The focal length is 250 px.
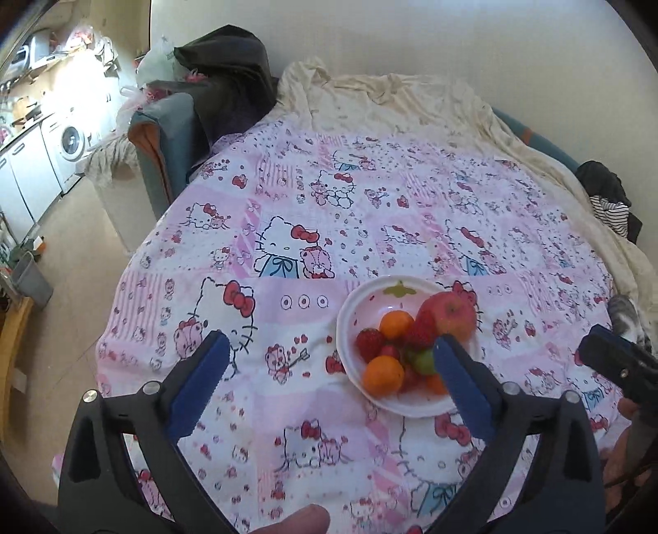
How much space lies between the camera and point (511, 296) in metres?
0.350

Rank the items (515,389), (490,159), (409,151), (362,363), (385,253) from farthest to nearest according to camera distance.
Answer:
(490,159) > (409,151) > (385,253) > (362,363) > (515,389)

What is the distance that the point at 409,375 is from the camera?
9.87 inches

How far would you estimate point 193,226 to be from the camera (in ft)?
1.107

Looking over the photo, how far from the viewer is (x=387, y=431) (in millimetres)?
225

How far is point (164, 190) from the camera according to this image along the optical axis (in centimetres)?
38.9

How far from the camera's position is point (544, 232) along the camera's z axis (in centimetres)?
50.7

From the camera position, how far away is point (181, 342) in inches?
9.54

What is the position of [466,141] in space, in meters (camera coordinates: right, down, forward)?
(0.619, -0.555, 0.937)

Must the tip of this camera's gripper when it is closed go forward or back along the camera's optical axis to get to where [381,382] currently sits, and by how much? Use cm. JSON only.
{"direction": "forward", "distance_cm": 9.7}

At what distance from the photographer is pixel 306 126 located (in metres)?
0.796

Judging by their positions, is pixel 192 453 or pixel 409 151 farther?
pixel 409 151

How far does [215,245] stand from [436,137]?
3.254 ft

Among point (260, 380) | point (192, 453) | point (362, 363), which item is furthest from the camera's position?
point (362, 363)

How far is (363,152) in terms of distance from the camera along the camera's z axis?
0.658m

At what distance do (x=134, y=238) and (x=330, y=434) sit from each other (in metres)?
0.908

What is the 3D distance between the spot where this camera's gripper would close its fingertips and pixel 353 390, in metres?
0.157

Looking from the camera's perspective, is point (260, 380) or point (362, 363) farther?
point (362, 363)

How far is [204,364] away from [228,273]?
0.231m

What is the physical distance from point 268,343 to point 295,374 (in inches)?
1.90

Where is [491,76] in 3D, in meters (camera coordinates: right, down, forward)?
(0.987, -1.148, 0.987)

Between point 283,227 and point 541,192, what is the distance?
91.1 centimetres

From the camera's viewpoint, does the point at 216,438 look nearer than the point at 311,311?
Yes

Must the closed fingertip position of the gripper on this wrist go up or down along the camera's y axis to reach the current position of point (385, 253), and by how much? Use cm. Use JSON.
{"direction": "up", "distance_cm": 5.1}

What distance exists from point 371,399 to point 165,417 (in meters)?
0.216

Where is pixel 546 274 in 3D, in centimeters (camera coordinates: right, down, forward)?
(45.9, 2.2, 39.3)

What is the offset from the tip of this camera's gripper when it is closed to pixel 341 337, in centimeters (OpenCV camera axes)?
(1.3, 4.9, 14.7)
